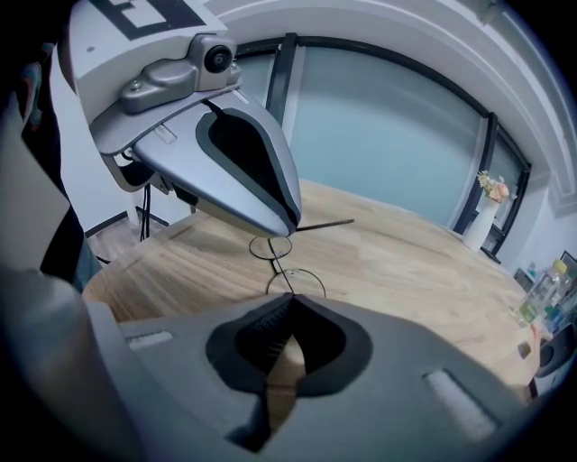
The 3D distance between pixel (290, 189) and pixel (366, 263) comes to 15.3 centimeters.
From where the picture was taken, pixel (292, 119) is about 80.0 centimeters away.
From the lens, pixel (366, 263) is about 17.5 centimeters away.
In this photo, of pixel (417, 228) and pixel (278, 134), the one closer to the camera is pixel (278, 134).
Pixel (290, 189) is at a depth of 9.5 centimeters.
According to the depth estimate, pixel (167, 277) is 10.6 centimeters from the camera.
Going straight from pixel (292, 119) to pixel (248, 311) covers 110.5 centimeters.
